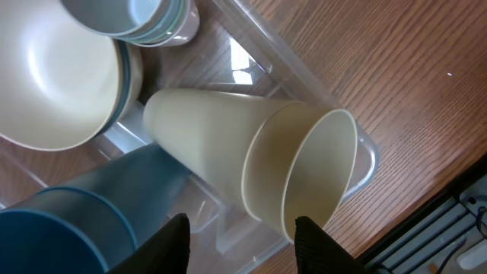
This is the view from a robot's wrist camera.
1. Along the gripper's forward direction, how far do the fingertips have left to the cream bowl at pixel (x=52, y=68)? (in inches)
8.8
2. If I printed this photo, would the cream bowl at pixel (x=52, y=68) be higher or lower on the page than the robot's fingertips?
Higher.
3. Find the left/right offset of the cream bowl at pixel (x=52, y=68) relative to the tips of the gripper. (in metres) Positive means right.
-0.226
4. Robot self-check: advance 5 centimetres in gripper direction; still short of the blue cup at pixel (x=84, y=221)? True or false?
False.
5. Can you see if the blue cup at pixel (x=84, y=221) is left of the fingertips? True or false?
True.
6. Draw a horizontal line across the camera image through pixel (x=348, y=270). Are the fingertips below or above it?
Above.
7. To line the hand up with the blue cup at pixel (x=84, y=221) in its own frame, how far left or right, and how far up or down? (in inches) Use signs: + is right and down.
[-3.6, 1.3]
